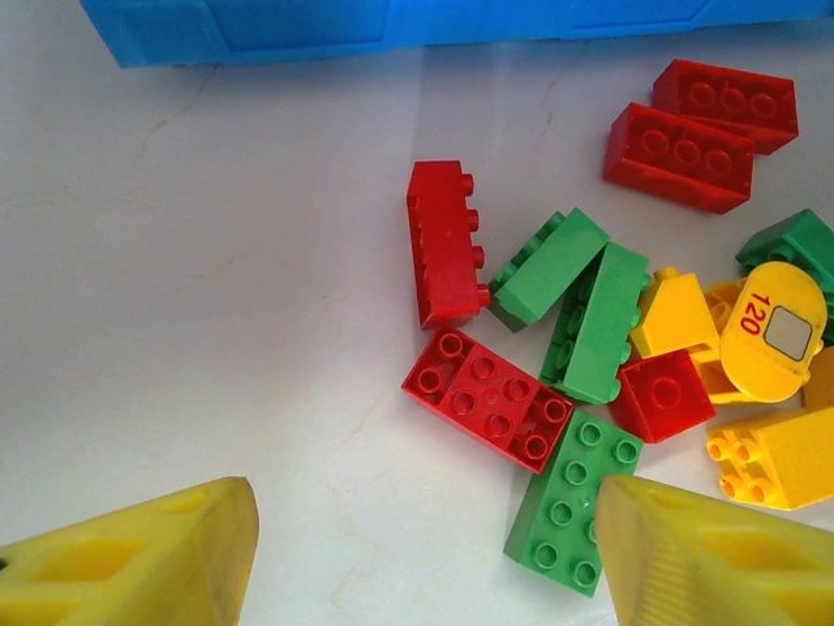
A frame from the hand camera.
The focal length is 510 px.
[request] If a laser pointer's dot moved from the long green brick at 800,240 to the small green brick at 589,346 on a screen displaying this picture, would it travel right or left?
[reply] left
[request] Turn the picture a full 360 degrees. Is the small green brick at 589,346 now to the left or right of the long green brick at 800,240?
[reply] left
